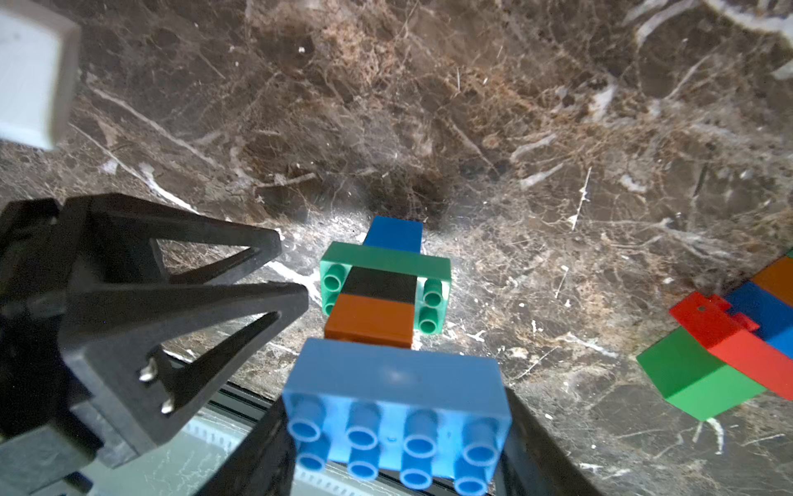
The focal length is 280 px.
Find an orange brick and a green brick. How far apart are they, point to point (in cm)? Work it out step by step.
Orange brick: pixel (370, 321), depth ~ 10.3 cm
Green brick: pixel (698, 383), depth ~ 16.6 cm
Offset in the image plane ~ 19.8 cm
Depth offset = 16.6 - 10.3 = 6.3 cm
Straight-line distance = sqrt(offset in the image plane**2 + depth offset**2) = sqrt(19.8**2 + 6.3**2) = 20.8 cm
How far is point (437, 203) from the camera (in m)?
0.173
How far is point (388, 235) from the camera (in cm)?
16.0
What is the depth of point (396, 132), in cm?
15.8
